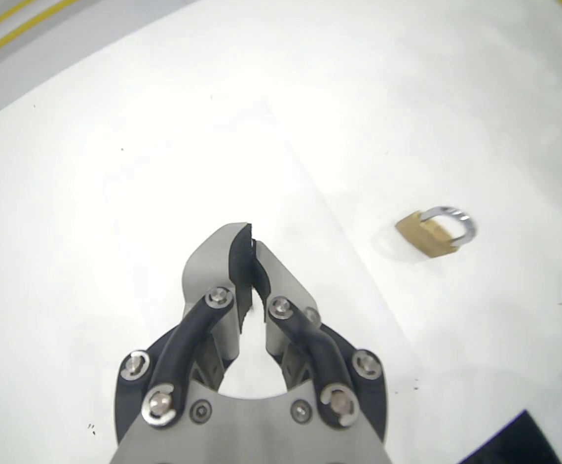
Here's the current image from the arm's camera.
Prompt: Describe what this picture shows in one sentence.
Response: A robot gripper points out over a white surface, with a brass-coloured padlock with a silver shackle lying to its right.

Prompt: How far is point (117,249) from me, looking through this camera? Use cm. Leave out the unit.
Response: 21.7

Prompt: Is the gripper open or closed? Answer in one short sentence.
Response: The gripper is closed or nearly closed, with its fingertips together.

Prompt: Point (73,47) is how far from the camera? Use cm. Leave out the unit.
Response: 106.3

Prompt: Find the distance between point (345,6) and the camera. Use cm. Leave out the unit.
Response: 31.7

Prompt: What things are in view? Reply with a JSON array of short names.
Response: ["robot gripper", "padlock", "white surface", "yellow stripes", "black object at the bottom right edge"]

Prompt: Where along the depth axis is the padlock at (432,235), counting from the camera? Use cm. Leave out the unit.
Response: 20.4

